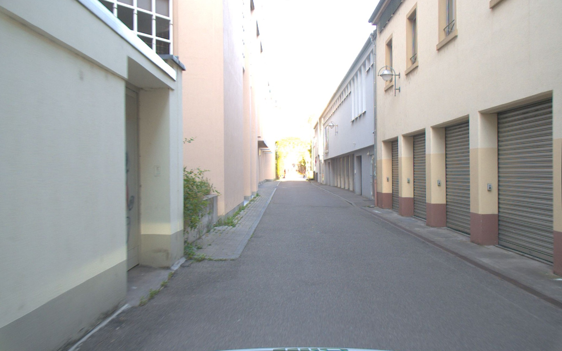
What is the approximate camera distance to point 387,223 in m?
14.7

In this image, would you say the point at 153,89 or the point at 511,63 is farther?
the point at 511,63

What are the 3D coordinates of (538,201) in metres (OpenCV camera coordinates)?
(4.81, 0.53, 9.01)

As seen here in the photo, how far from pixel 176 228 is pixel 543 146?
22.3 ft

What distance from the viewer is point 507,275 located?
748 centimetres

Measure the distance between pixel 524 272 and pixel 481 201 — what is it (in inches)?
122

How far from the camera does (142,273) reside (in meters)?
6.71

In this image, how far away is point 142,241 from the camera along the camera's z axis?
285 inches

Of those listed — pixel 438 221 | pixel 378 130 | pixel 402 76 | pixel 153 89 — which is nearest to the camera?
pixel 153 89

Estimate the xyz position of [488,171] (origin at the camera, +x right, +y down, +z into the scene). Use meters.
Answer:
(4.53, -0.03, 10.56)

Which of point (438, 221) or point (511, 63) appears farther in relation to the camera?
point (438, 221)

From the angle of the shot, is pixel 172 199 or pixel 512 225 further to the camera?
pixel 512 225

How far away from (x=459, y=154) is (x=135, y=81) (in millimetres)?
9095

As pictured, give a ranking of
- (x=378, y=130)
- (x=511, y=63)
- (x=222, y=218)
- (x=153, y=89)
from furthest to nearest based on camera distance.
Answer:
1. (x=378, y=130)
2. (x=222, y=218)
3. (x=511, y=63)
4. (x=153, y=89)

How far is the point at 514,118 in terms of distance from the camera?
9.88 meters

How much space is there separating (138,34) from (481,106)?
25.7ft

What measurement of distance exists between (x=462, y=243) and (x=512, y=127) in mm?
2653

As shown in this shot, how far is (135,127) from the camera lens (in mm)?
7085

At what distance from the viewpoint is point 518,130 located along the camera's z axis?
977cm

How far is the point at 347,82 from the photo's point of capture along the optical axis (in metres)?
31.9

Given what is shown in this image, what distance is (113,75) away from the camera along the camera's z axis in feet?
15.9

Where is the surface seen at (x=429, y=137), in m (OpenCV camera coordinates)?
(4.31, -1.00, 14.12)

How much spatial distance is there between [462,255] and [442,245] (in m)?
1.15
